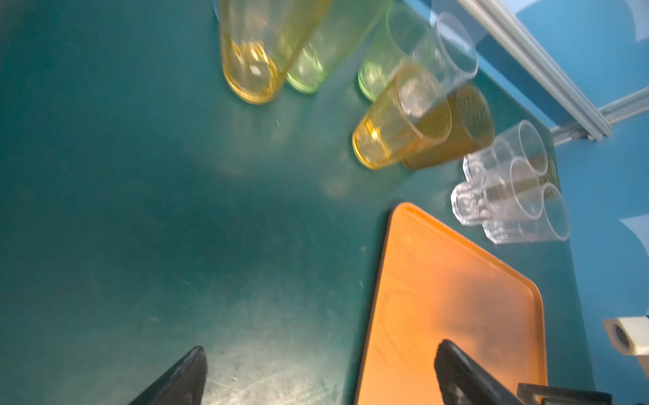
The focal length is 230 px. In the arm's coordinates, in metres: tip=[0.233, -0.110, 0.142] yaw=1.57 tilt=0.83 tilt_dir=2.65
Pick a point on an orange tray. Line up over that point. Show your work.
Orange tray: at (449, 293)
Spot straight below the gripper: (252, 316)
Gap right in the image ≈ 0.279 m
Gap up in the image ≈ 0.013 m
Image right, in the arm's axes = (cos(yaw), sin(yaw)) = (cos(1.57), sin(1.57)) = (0.001, 1.000)
Image up, in the arm's axes = (-sin(yaw), cos(yaw)) = (-1.000, 0.001)
Move = gap right × image right + gap up × image up = 0.279 × (0.001, 1.000) + 0.013 × (-1.000, 0.001) = (-0.013, 0.279) m
Target = tip + move = (0.233, -0.110) + (-0.013, 0.279) = (0.220, 0.169) m
Distance to move = √((-0.013)² + 0.279²) = 0.279 m
Lined up before moving (within 0.02 m)? 0.279 ≥ 0.02, so no
